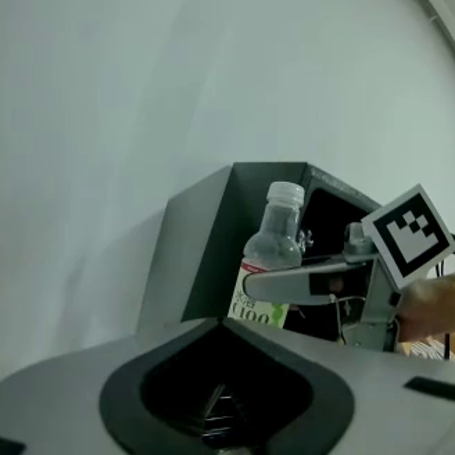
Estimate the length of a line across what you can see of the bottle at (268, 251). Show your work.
True span ≈ 6.2 cm
Edges: (246, 246), (301, 260)
Span in the image = √((301 - 246)² + (260 - 246)²) = 57 px
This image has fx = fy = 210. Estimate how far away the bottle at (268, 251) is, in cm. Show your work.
Depth = focal length × true span / span in the image = 210 × 6.2 / 57 = 22.8 cm
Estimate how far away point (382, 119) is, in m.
0.785
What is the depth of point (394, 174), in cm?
88.9
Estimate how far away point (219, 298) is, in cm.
52.3
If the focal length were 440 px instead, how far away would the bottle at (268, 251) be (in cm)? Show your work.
Depth = focal length × true span / span in the image = 440 × 6.2 / 57 = 47.9 cm
